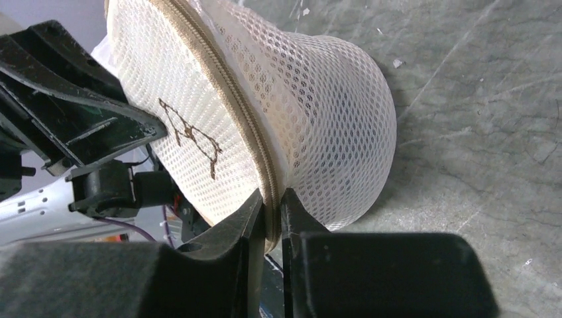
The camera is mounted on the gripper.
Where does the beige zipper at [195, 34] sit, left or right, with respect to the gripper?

Left.

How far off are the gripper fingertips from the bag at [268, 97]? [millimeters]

Approximately 50 mm.

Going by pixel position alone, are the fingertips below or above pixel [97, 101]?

Below.

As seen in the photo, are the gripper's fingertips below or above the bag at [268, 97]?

Below.

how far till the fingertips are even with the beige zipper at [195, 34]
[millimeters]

Approximately 21 mm.

